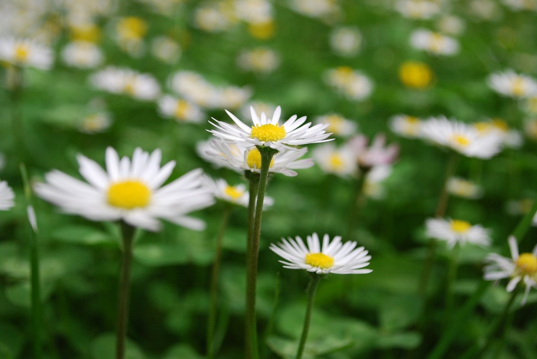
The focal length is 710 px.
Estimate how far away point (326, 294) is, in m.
0.178
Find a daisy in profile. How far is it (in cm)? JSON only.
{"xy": [128, 190], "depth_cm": 10.9}
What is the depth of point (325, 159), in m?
0.208
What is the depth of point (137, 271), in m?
0.181
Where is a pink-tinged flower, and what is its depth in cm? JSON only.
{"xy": [373, 151], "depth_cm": 17.2}
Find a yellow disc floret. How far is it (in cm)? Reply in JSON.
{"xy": [129, 195], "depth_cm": 10.8}
